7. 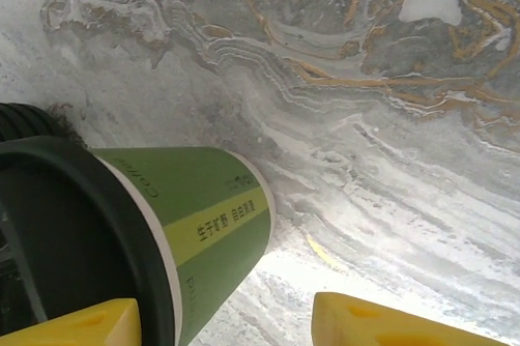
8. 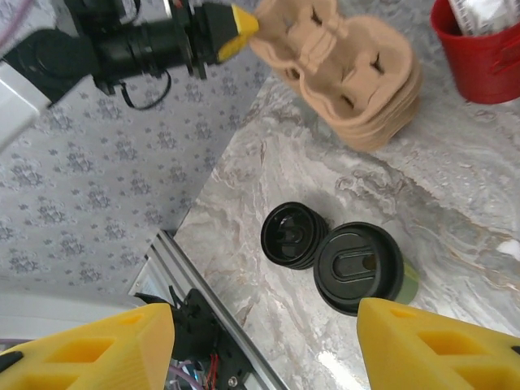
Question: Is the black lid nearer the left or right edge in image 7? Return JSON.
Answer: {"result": "left"}

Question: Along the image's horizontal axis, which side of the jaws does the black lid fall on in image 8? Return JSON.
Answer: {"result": "right"}

